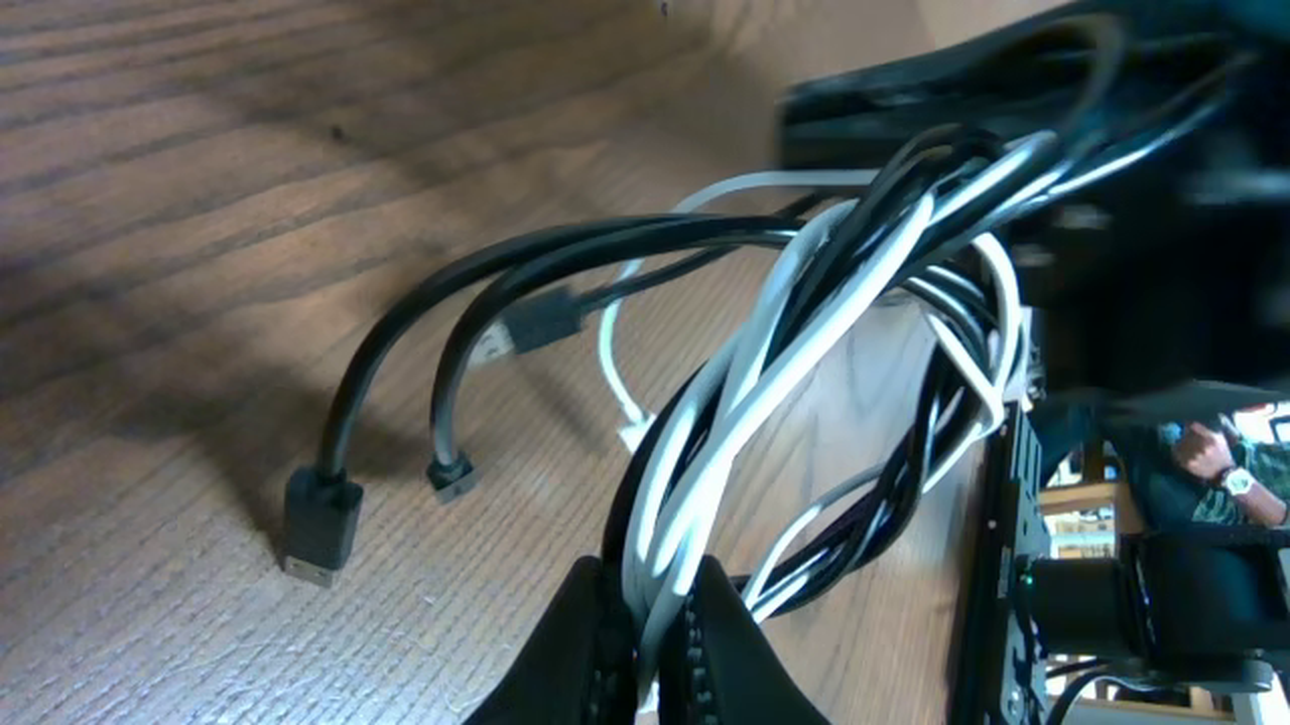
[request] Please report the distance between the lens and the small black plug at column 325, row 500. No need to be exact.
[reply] 16 centimeters
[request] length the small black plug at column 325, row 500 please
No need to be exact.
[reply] 3 centimeters
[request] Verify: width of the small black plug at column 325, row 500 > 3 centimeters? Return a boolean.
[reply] false
